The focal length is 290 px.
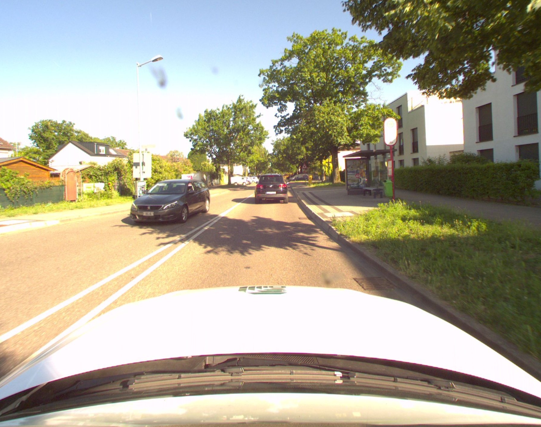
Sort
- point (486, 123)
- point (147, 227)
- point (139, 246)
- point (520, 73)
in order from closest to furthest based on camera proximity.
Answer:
point (520, 73), point (139, 246), point (147, 227), point (486, 123)

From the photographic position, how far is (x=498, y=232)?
6333 millimetres

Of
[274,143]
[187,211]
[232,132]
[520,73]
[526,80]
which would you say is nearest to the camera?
[526,80]

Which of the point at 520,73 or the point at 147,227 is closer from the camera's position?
the point at 520,73

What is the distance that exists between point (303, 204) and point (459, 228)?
26.7ft

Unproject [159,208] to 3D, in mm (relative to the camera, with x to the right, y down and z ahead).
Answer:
(-3669, -200, 9518)

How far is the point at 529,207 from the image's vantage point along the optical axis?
9.56m

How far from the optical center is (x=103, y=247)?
21.2 feet

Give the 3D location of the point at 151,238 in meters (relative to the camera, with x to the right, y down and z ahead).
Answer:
(-3.05, 0.60, 7.46)

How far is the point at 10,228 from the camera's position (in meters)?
8.40

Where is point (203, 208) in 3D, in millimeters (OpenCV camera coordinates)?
(-2791, -236, 11943)

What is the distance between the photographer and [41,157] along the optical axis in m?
62.3

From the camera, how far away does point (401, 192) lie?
17437 millimetres

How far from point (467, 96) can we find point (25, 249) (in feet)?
30.0

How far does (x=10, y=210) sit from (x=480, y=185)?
19.5 m

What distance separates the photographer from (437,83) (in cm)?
453

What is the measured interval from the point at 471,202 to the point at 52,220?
600 inches

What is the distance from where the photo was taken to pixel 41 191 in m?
14.2

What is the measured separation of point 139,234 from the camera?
26.1 feet

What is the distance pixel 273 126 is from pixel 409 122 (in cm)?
1414

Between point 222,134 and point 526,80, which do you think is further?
point 222,134

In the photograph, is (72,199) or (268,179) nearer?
(268,179)

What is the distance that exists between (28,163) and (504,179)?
21075mm
